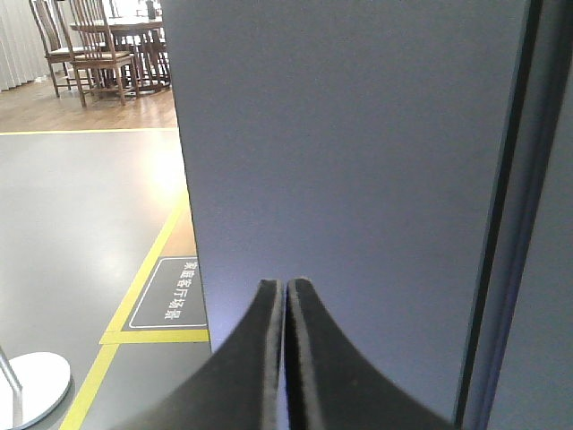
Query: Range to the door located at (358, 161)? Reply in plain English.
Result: The door located at (358, 161) sits about 518 millimeters away.
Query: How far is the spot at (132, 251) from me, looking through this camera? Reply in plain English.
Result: The depth is 2035 millimeters.
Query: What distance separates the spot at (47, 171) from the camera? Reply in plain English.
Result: It's roughly 3033 millimeters from the lens.
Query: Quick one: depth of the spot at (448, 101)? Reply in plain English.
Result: 484 millimeters or so.
